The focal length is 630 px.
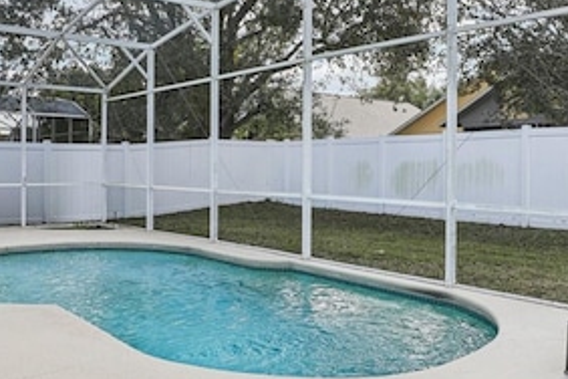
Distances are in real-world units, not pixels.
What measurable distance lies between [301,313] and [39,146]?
8974 millimetres

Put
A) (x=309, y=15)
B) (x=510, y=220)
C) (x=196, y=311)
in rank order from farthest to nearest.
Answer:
(x=510, y=220)
(x=309, y=15)
(x=196, y=311)

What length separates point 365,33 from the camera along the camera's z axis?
12.8 m

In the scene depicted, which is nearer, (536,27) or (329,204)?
(536,27)

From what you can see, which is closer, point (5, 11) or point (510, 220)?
point (510, 220)

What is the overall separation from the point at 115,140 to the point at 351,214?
6.63 meters

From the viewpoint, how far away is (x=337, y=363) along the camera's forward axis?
195 inches

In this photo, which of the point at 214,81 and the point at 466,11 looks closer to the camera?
the point at 214,81

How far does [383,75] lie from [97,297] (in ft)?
29.3

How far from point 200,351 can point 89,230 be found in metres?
7.46

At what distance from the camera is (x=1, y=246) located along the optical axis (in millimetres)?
10005

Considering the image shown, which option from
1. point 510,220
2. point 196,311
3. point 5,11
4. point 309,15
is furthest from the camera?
point 5,11

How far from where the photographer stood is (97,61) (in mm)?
14238

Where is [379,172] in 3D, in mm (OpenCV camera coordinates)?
(1899, -344, 12291)

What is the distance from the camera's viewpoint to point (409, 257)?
9.08m

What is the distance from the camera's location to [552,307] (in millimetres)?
5669

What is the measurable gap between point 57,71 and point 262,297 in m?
10.0

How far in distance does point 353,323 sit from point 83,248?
5990 millimetres

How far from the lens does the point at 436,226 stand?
11.7 meters

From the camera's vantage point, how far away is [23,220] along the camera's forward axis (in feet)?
42.3

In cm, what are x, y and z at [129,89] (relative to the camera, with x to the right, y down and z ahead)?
(-358, -235, 1488)

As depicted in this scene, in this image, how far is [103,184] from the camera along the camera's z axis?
13090 millimetres

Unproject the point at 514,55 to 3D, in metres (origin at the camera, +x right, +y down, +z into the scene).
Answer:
(4.52, -2.62, 12.03)
